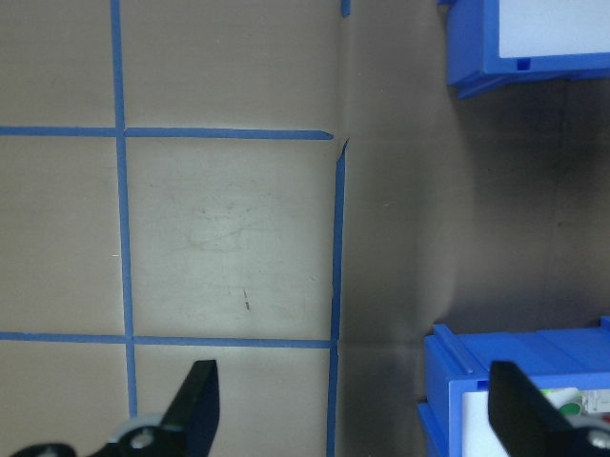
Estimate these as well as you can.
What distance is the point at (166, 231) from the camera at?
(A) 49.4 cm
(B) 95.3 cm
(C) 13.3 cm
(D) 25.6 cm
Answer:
A
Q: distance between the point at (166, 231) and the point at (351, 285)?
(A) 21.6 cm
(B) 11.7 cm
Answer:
A
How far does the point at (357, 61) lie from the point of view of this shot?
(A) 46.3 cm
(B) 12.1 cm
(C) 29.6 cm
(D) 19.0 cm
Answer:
A
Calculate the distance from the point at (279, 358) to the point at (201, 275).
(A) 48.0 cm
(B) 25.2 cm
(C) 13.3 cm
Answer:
C
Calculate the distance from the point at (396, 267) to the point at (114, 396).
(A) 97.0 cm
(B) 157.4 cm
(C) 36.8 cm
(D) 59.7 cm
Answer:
C
